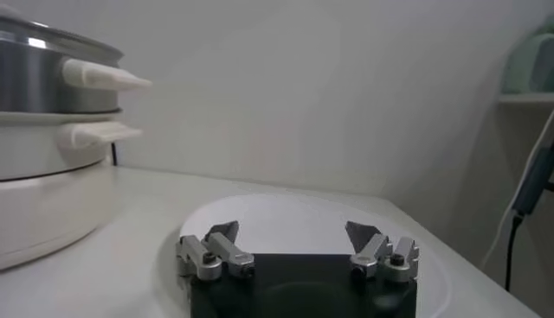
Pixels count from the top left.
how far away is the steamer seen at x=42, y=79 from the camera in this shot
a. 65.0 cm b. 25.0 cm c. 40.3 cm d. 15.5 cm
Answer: b. 25.0 cm
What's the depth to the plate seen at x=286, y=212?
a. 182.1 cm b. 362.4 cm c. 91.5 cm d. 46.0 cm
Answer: d. 46.0 cm
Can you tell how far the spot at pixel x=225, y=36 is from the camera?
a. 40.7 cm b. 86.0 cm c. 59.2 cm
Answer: c. 59.2 cm
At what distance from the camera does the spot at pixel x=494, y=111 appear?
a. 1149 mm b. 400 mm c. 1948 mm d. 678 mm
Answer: d. 678 mm
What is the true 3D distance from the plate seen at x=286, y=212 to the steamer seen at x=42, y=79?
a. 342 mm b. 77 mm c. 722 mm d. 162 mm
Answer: a. 342 mm
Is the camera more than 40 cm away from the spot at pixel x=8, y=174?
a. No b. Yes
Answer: a. No
